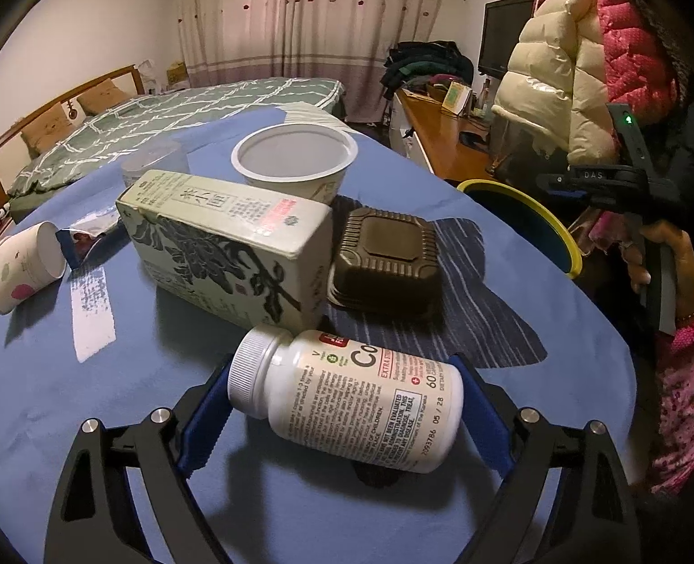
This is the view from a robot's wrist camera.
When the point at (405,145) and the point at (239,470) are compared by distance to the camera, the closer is the point at (239,470).
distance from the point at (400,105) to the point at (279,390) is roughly 1.9 meters
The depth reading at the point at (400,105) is 1.5 meters.
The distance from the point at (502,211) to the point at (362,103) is 2.7 meters.
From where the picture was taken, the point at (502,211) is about 0.5 meters away.
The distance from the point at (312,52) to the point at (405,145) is 1.9 meters.
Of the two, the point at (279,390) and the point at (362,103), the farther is the point at (362,103).
